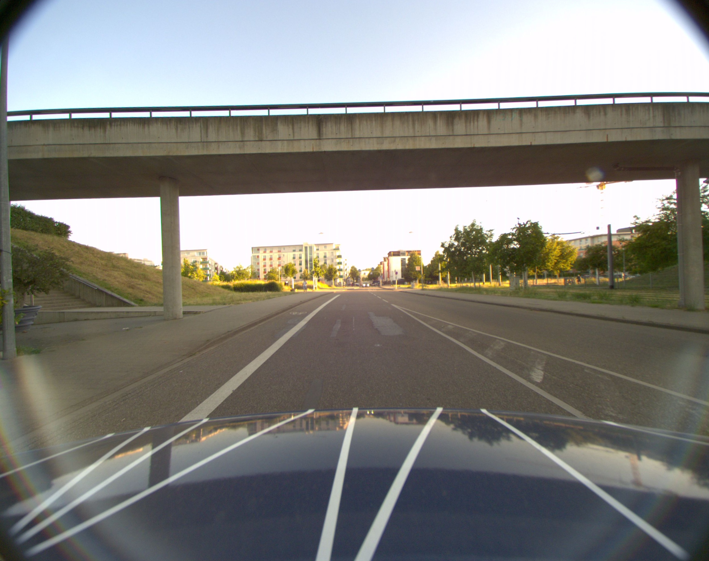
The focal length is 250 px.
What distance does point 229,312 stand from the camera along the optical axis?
1245 centimetres

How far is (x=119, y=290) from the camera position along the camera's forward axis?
15675mm

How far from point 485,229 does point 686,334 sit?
74.2 feet

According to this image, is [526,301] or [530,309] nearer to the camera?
[530,309]

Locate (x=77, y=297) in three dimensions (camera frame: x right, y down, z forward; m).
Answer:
(-16.05, 0.84, 14.36)

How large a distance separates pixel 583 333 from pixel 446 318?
4273mm

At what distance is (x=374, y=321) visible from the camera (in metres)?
9.94

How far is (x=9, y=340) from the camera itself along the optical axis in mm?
4835

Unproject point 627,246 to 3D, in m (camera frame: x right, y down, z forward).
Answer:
(26.18, -3.50, 23.99)

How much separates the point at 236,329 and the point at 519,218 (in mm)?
26472

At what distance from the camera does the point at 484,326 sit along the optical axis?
8.77m

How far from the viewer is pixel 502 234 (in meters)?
20.8

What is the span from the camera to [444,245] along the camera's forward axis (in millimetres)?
27954

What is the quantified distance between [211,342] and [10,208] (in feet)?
77.0

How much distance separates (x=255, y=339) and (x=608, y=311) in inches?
573

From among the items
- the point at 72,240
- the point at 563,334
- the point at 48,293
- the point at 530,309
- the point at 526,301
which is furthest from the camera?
the point at 72,240

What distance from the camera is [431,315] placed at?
37.4 feet

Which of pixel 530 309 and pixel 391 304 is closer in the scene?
pixel 530 309

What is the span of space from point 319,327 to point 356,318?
7.58 feet

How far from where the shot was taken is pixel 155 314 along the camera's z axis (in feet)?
37.5

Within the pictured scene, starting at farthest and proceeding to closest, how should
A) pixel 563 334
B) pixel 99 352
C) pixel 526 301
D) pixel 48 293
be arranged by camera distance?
pixel 526 301 > pixel 48 293 > pixel 563 334 > pixel 99 352

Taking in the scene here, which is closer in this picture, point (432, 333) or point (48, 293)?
point (432, 333)

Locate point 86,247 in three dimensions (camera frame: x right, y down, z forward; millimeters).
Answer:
(-22333, -2924, 20609)
